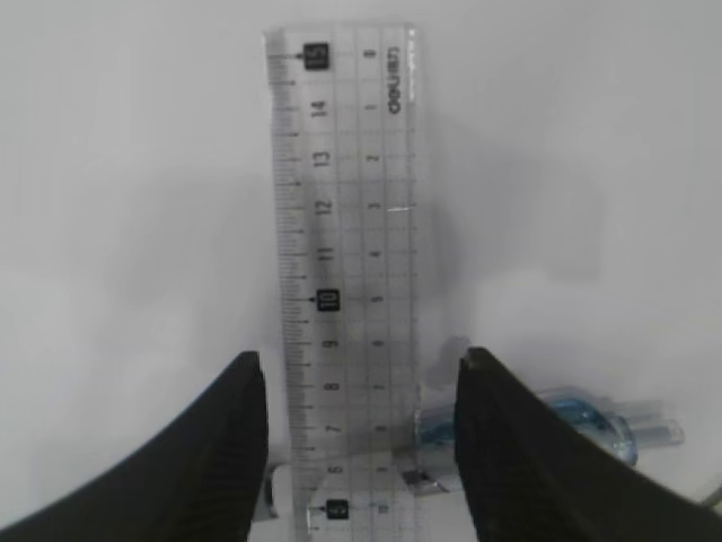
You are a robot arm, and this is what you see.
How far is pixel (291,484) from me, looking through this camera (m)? 0.13 m
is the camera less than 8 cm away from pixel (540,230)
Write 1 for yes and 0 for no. 0
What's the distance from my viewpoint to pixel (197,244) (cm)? 12 cm
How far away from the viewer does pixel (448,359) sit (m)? 0.13 m
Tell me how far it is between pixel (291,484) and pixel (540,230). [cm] 8 cm
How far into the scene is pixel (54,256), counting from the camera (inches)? 5 in
